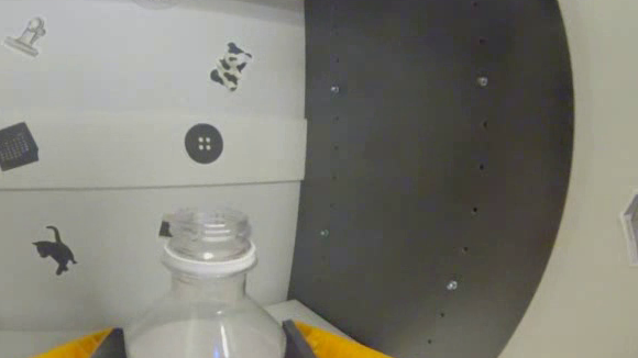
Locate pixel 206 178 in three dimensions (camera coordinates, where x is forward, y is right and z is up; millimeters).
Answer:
(335, -111, 0)

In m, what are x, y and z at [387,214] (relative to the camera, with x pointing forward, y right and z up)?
(0.314, 0.064, -0.036)

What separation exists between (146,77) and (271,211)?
0.696ft

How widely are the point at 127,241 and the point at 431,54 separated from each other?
0.33 metres

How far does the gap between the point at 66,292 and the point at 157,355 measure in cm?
25.8

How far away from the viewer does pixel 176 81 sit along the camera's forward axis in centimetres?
30.2

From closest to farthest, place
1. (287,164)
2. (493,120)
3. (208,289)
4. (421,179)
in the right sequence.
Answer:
(208,289), (493,120), (421,179), (287,164)

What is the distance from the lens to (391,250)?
309 mm

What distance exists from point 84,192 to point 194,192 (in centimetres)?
10.9

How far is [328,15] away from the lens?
13.87 inches

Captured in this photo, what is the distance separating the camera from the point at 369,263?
0.33 m

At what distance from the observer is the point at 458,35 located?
0.24 m

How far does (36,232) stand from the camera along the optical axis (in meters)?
0.24

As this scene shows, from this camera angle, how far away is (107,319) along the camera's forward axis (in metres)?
0.29

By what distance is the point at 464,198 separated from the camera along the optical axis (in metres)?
0.25

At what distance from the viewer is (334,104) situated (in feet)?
1.19

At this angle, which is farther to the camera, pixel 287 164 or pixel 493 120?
pixel 287 164

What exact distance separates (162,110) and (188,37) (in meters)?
0.09

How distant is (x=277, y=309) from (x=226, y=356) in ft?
1.04

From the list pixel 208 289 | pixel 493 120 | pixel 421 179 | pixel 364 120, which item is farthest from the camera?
pixel 364 120

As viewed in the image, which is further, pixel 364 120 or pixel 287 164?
pixel 287 164

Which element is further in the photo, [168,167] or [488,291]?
[168,167]

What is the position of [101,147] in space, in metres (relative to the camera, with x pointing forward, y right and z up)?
(0.267, -0.191, 0.030)
